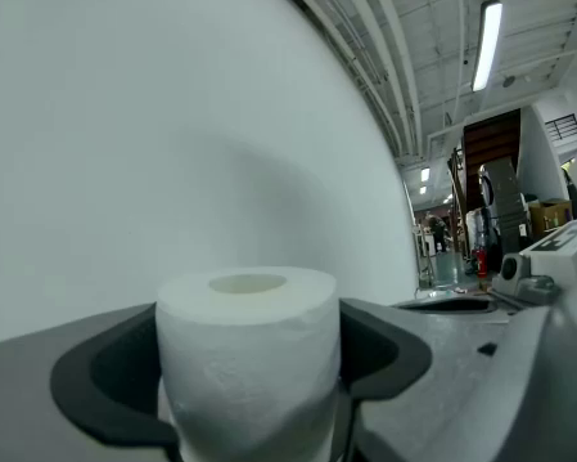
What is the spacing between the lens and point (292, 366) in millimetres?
80

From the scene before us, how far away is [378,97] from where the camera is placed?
1.481 m

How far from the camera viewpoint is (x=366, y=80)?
4.149ft

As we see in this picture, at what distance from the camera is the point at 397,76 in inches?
54.86

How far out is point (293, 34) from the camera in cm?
49.5

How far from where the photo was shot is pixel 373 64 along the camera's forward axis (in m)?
1.233

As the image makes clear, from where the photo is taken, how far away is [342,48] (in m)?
0.961
